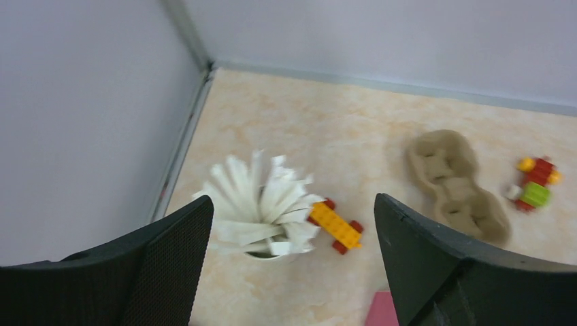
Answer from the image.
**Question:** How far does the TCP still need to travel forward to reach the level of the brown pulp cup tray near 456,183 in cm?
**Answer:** 20.4 centimeters

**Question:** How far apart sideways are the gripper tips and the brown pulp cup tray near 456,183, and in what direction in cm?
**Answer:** right by 26.8 centimeters

